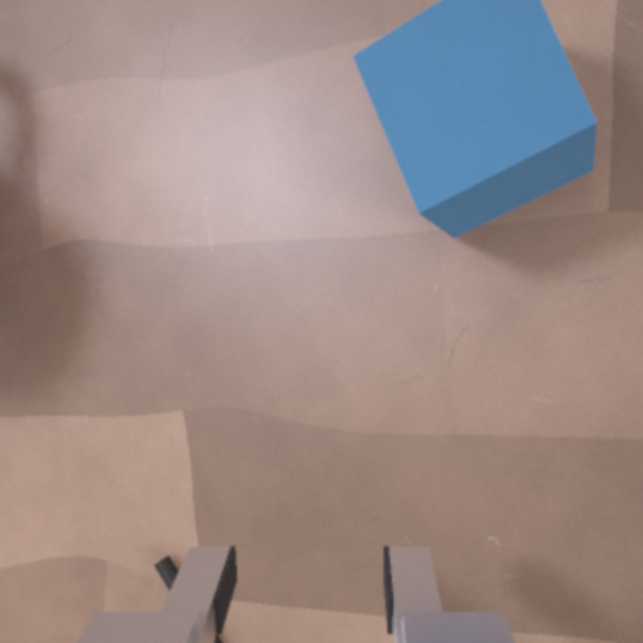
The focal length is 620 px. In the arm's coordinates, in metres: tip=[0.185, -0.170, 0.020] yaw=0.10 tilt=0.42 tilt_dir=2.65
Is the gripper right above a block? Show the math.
Block: pixel (480, 102)
Spot straight below the gripper: (372, 509)
Error right in the image ≈ 0.037 m
Error up in the image ≈ 0.103 m
Image right, in the arm's axes = (cos(yaw), sin(yaw)) = (cos(0.10), sin(0.10)) = (0.995, 0.100)
Image up, in the arm's axes = (-sin(yaw), cos(yaw)) = (-0.100, 0.995)
Move = error right * image right + error up * image up = 0.037 * (0.995, 0.100) + 0.103 * (-0.100, 0.995) = (0.027, 0.106) m
Target = tip + move = (0.185, -0.170) + (0.027, 0.106) = (0.212, -0.064) m
Length of the move = sqrt(0.027^2 + 0.106^2) = 0.109 m
Lined up (within 0.02 m)? 0.109 >= 0.02, so no
